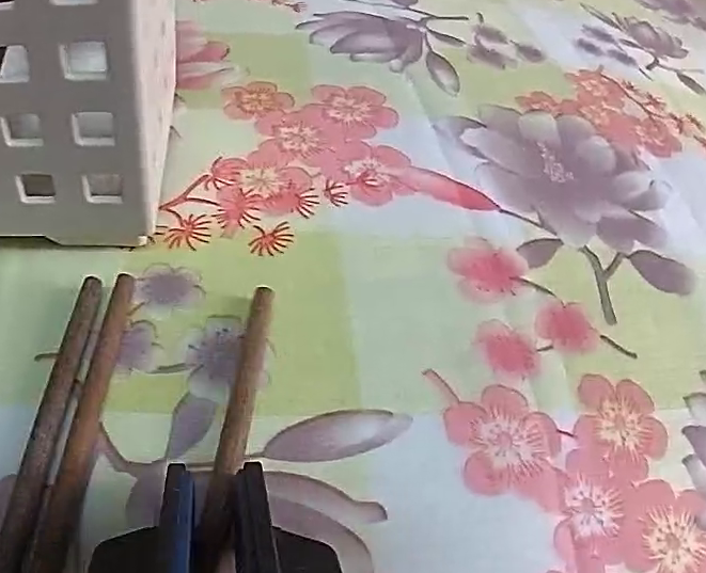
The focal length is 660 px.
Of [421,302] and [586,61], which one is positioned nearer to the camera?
[421,302]

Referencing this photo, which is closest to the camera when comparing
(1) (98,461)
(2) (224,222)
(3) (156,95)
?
(1) (98,461)

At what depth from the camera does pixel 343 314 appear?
165 millimetres

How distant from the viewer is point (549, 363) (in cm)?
16.7

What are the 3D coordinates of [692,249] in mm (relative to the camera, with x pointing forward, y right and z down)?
(211, 121, -14)

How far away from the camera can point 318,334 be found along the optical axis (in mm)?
160

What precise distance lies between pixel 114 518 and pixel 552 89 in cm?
23.4

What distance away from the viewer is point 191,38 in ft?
0.80

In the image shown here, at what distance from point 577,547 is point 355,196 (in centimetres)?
11.5

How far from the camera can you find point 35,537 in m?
0.11

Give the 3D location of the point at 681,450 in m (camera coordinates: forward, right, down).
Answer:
(0.156, 0.090, 0.041)

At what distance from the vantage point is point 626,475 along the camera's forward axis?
149mm

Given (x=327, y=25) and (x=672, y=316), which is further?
(x=327, y=25)

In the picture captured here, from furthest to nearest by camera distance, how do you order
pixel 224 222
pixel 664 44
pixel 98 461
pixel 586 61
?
1. pixel 664 44
2. pixel 586 61
3. pixel 224 222
4. pixel 98 461

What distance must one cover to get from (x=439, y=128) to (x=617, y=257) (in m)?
0.07

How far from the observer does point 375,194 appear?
19.7 cm

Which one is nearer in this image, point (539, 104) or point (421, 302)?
point (421, 302)

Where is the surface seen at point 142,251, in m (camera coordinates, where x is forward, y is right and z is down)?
(0.168, -0.055, -0.010)

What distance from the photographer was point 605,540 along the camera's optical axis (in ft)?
0.45

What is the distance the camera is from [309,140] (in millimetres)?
209

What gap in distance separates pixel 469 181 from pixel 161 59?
10.3 centimetres

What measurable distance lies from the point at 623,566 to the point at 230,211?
138mm

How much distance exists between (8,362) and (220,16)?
182mm
